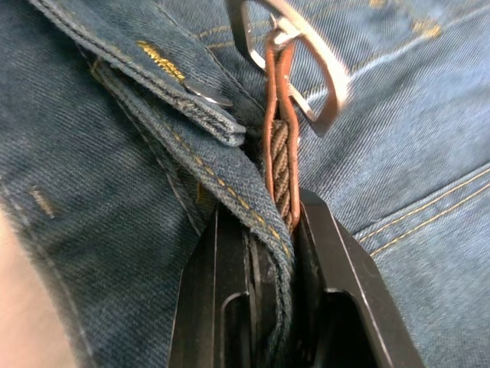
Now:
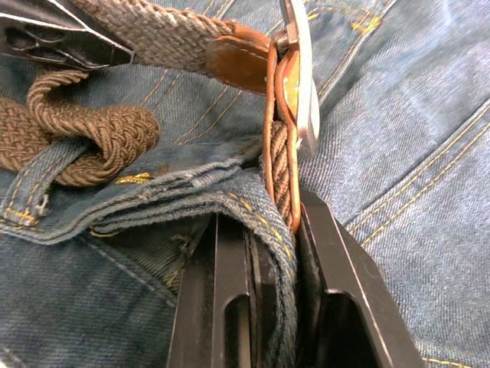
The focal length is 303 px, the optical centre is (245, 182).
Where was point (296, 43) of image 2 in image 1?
moved
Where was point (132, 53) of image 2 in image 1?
out of view
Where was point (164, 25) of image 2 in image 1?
out of view
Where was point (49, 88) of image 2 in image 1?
out of view
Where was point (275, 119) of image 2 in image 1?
on the gripper
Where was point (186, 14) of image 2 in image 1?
out of view
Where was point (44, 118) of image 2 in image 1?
out of view
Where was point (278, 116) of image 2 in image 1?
on the gripper
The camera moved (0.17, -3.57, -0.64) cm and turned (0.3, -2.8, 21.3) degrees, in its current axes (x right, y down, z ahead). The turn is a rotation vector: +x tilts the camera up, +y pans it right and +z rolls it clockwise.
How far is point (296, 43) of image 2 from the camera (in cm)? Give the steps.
Same point in image 1: it moved, so can't triangulate
Depth by eye ≈ 7.8 cm
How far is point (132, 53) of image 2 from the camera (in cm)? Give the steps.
Same point in image 1: out of view, so can't triangulate
Depth by eye ≈ 10.5 cm
